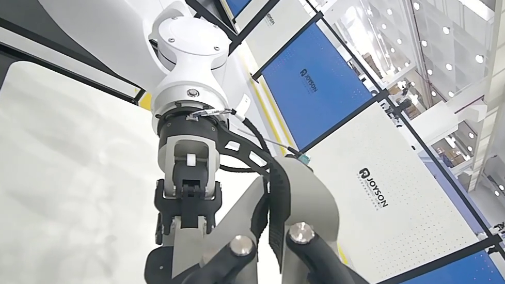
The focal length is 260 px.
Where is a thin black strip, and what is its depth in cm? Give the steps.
Position in the image: (318, 15)
Edge pixels: (253, 78), (321, 12)
Apparent size = sqrt((321 - 253)**2 + (78 - 12)**2) = 95 px
Physical size ~ 65.8 cm
Distance from the camera = focal length * physical size / apparent size = 260 * 65.8 / 95 = 180.1 cm
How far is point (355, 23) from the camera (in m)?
4.119
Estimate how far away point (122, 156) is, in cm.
38.7
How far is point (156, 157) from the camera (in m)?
0.437
